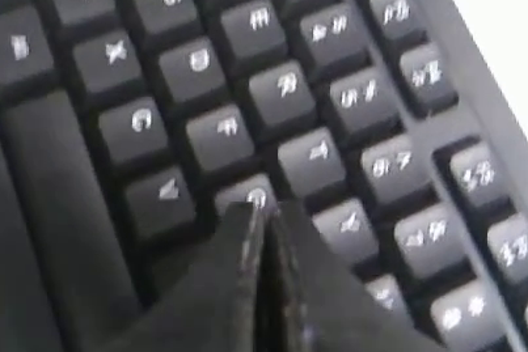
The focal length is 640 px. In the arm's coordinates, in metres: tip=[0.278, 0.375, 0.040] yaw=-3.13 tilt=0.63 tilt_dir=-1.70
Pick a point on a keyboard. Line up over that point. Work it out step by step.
Keyboard: at (165, 17)
Where the gripper would land: (245, 281)
Offset right in the picture ≈ -0.021 m
Offset up in the picture ≈ 0.066 m
Picture right, in the arm's axes = (cos(yaw), sin(yaw)) = (cos(-3.13), sin(-3.13)) = (-1.000, -0.012)
Picture up, in the arm's axes = (-sin(yaw), cos(yaw)) = (0.012, -1.000)
Move = offset right · picture right + offset up · picture up = -0.021 · (-1.000, -0.012) + 0.066 · (0.012, -1.000) = (0.022, -0.066) m
Target = tip + move = (0.278, 0.375) + (0.022, -0.066) = (0.300, 0.309) m
Distance to move = √(0.022² + (-0.066)²) = 0.070 m
Lined up before moving (within 0.02 m)? 0.070 ≥ 0.02, so no
